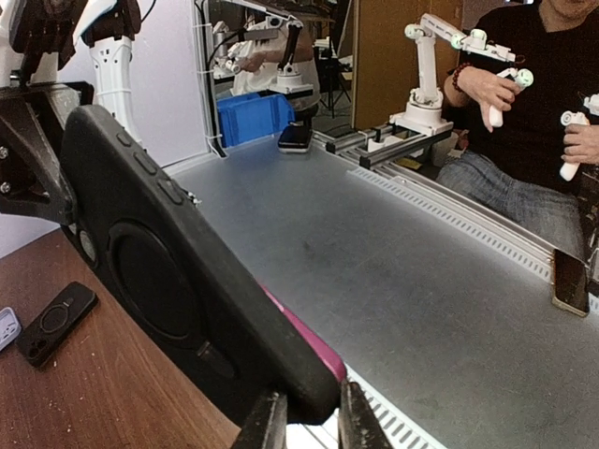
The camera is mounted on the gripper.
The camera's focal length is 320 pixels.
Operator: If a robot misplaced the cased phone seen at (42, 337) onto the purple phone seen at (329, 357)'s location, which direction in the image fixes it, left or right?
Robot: left
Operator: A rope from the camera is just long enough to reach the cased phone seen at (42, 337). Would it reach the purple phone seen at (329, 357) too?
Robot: yes
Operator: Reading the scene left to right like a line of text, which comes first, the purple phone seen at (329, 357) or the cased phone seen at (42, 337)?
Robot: the cased phone
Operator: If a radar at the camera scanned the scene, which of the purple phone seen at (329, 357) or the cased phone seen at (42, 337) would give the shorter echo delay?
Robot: the purple phone
